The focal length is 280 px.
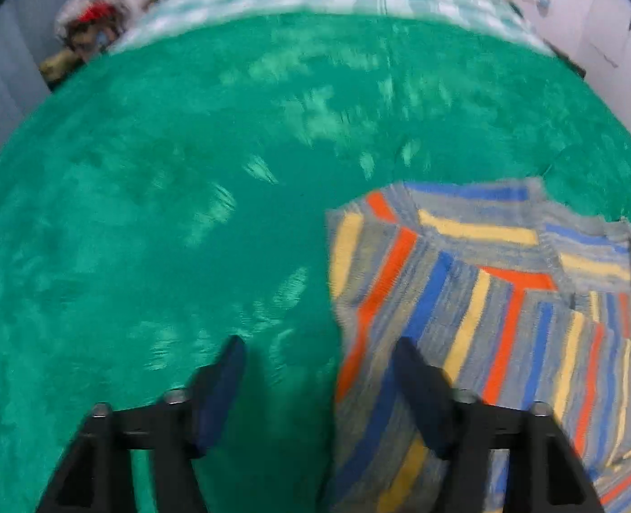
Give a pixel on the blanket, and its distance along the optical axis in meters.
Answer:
(141,222), 0.165 meters

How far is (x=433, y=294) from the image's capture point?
0.13 m

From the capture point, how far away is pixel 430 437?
6.6 centimetres

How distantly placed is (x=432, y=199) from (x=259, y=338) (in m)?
0.13

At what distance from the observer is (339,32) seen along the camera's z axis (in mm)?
357

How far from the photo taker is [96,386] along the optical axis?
111mm

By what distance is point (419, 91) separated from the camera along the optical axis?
237 millimetres

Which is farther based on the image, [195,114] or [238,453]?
[195,114]

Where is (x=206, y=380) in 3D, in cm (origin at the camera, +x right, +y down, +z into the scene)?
(-3.7, 4.1, 8.1)

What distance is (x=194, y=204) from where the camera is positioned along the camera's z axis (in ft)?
0.55

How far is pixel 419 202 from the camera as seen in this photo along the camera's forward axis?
15.6 cm

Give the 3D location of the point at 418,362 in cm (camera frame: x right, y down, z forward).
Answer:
(3.7, 3.8, 9.0)

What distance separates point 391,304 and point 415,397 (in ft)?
0.17

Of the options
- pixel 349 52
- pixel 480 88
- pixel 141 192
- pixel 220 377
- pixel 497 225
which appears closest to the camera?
pixel 220 377

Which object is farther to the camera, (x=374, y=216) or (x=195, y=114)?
(x=195, y=114)

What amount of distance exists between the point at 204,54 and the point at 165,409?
0.49 meters

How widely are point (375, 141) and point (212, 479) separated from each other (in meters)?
0.23

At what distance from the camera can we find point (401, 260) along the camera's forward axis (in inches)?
5.41
